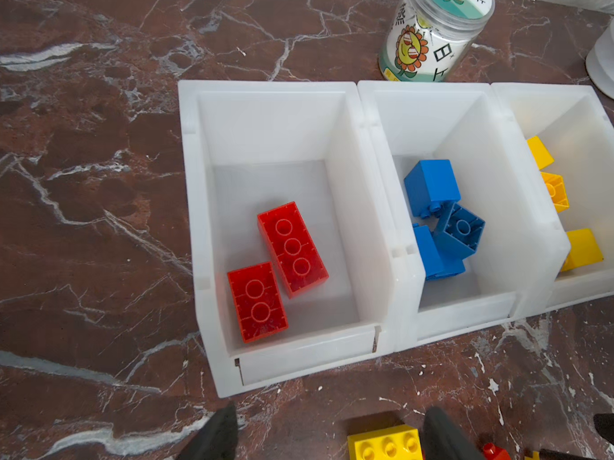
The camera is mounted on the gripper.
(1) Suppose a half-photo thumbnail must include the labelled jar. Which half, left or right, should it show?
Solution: right
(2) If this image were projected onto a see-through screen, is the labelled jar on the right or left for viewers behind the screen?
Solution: left
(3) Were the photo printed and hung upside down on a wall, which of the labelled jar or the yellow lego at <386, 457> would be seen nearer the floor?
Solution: the labelled jar
